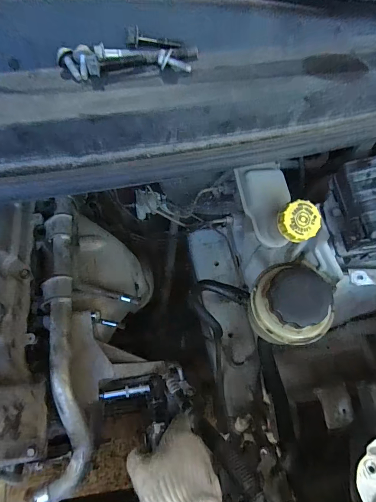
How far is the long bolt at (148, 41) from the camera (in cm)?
26.3
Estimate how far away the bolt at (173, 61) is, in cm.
26.1
